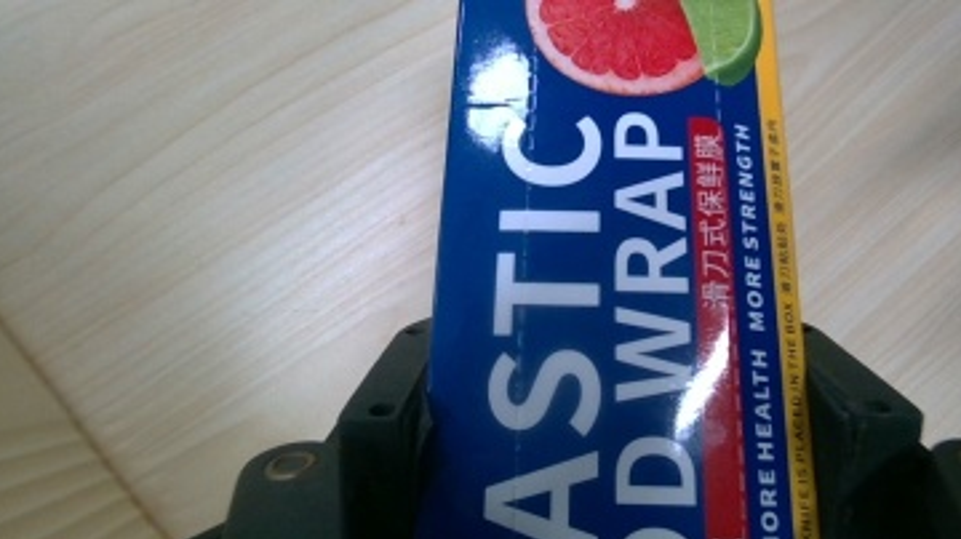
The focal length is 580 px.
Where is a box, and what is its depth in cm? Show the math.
Pixel: (609, 268)
Opposite edges: (433, 320), (799, 320)
Span in the image = 799 - 433 = 366 px
Real span ≈ 5.4 cm
Depth = focal length × real span / span in the image = 580 × 5.4 / 366 = 8.6 cm
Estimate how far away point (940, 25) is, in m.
0.32
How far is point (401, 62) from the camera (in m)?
0.26
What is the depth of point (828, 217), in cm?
30.5
